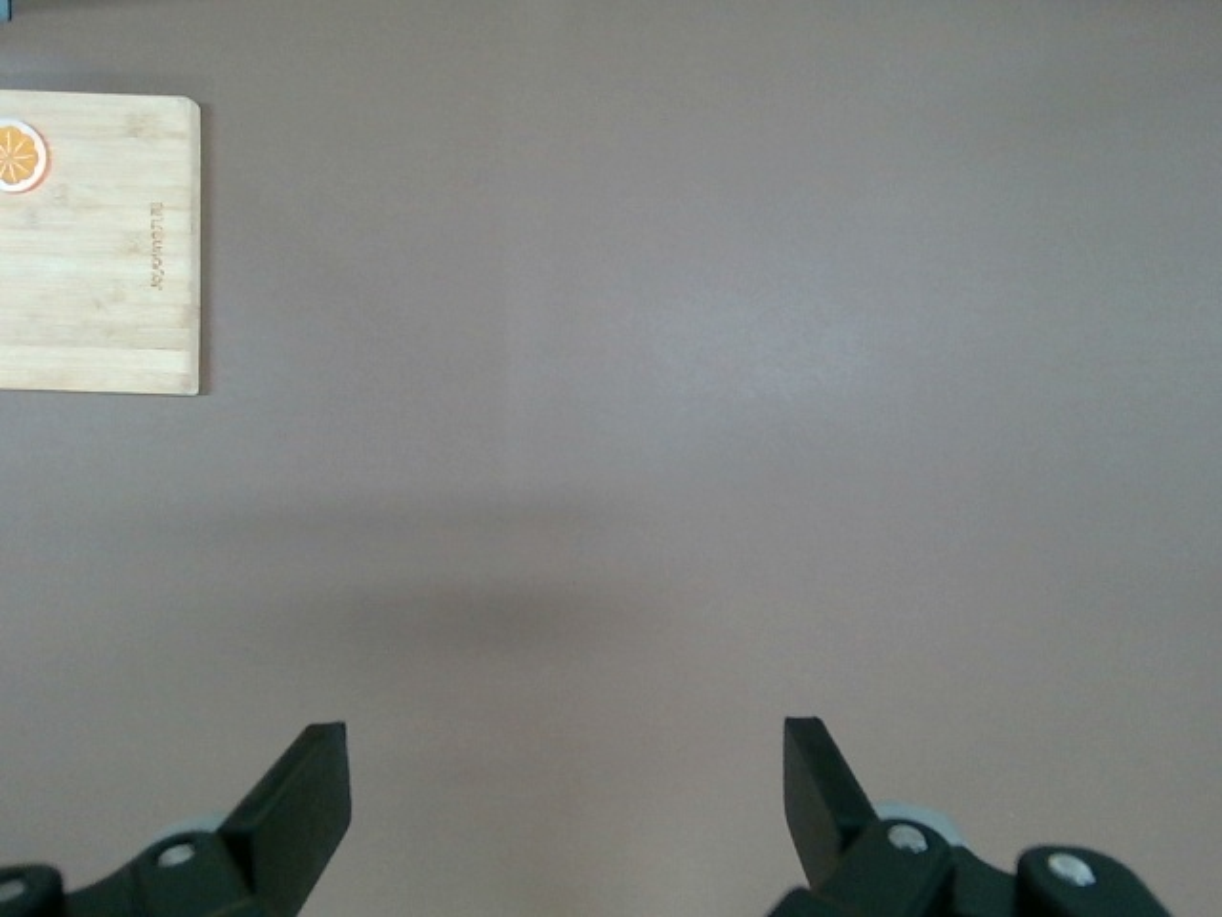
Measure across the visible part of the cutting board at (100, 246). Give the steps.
Actual span ≈ 23.5 cm
Edge pixels: (100, 96), (100, 390)
Apparent span = 390 − 96 = 294 px
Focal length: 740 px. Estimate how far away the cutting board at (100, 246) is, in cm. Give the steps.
Depth = focal length × actual span ÷ apparent span = 740 × 23.5 ÷ 294 = 59.1 cm
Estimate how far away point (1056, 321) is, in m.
0.596
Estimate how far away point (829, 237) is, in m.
0.595
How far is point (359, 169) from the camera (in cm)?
59.8
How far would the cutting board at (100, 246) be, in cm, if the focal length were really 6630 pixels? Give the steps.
Depth = focal length × actual span ÷ apparent span = 6630 × 23.5 ÷ 294 = 529.9 cm
